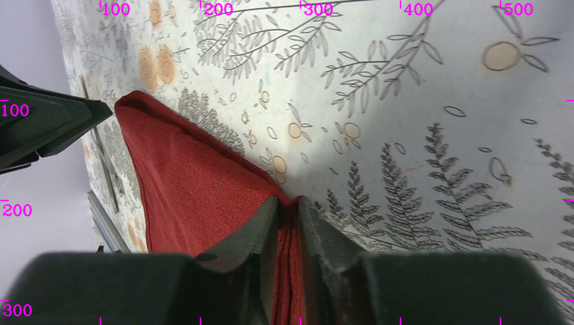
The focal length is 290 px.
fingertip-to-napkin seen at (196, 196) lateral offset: 7.0 cm left
